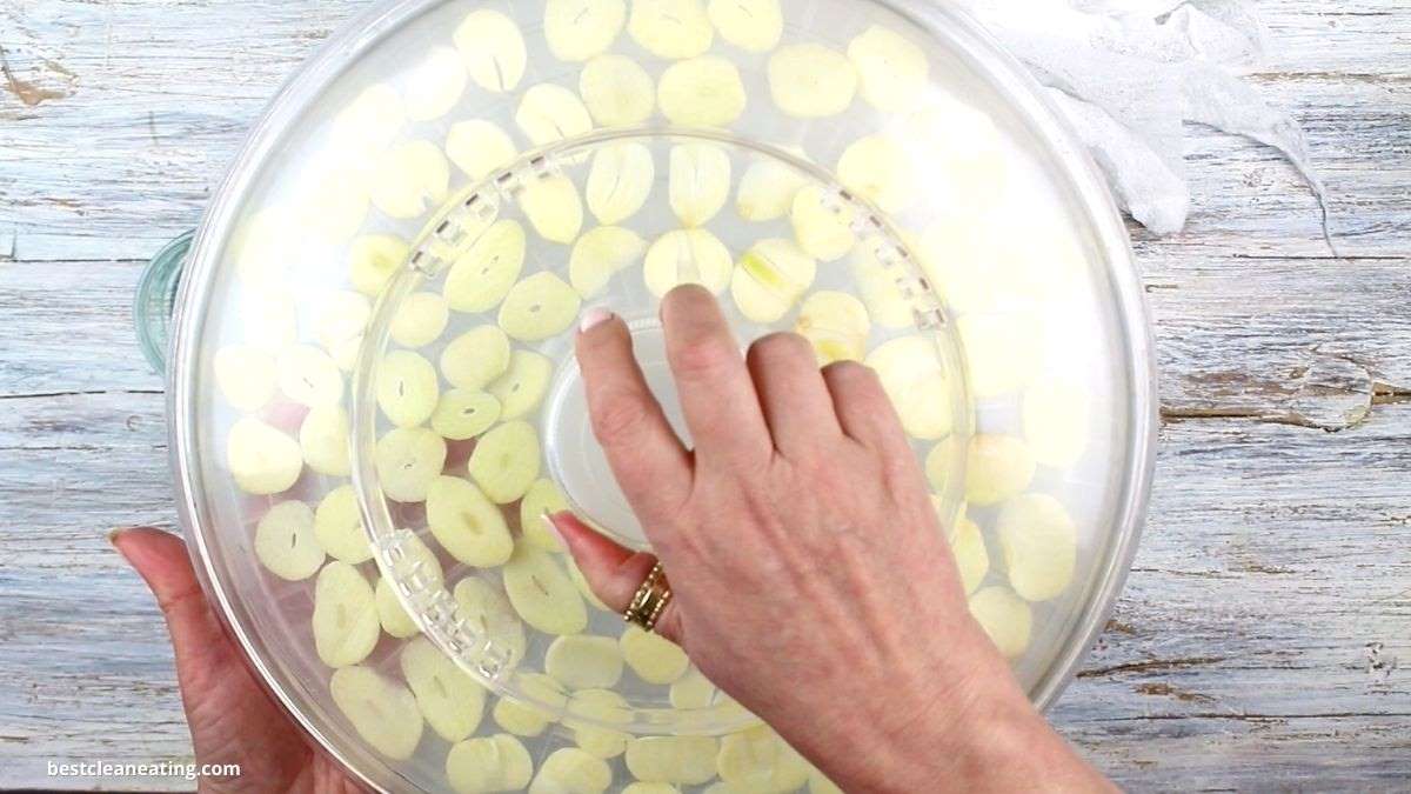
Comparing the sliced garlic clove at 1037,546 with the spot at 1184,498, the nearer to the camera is the sliced garlic clove at 1037,546.
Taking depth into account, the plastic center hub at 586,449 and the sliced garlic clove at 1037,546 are 0.15 meters apart.
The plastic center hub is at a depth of 0.51 meters.
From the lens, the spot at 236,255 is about 0.51 meters away.
